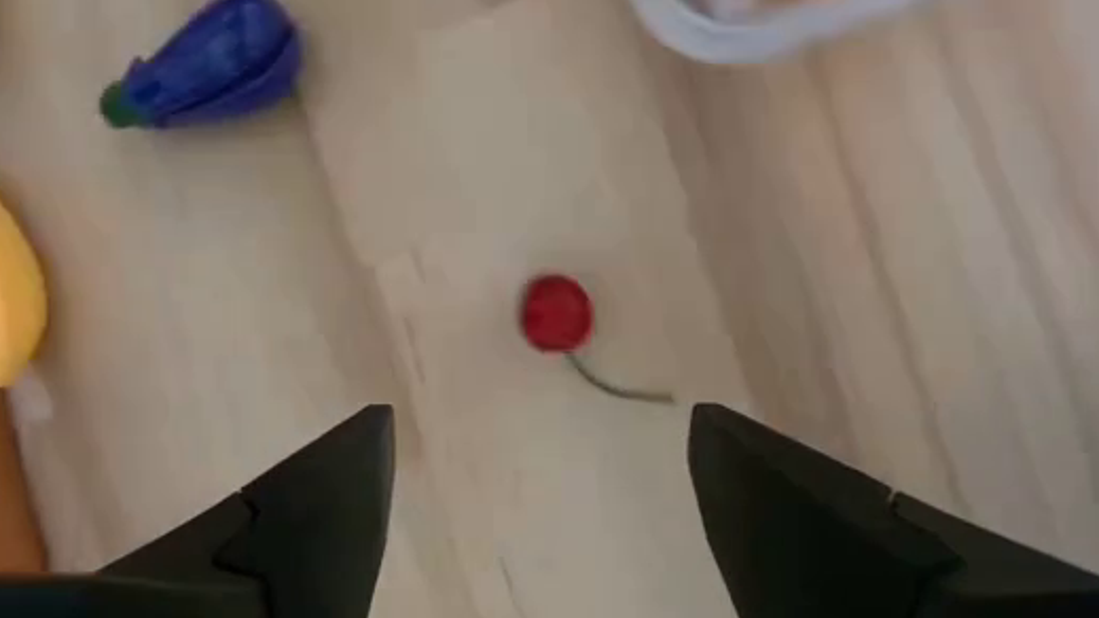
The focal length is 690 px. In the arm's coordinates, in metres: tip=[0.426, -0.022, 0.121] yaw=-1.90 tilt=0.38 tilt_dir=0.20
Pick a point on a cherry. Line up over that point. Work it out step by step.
Cherry: pixel (553, 314)
Where the gripper would land: (596, 356)
Offset right in the picture ≈ -0.013 m
Offset up in the picture ≈ 0.016 m
Picture right, in the arm's axes = (cos(yaw), sin(yaw)) = (cos(-1.90), sin(-1.90)) = (-0.323, -0.946)
Picture up, in the arm's axes = (-sin(yaw), cos(yaw)) = (0.946, -0.323)
Move = offset right * picture right + offset up * picture up = -0.013 * (-0.323, -0.946) + 0.016 * (0.946, -0.323) = (0.019, 0.007) m
Goal = tip + move = (0.426, -0.022) + (0.019, 0.007) = (0.445, -0.015) m
Distance to move = sqrt(0.019^2 + 0.007^2) = 0.02025 m
Lined up before the move (within 0.02 m)? 0.02025 >= 0.02, so no
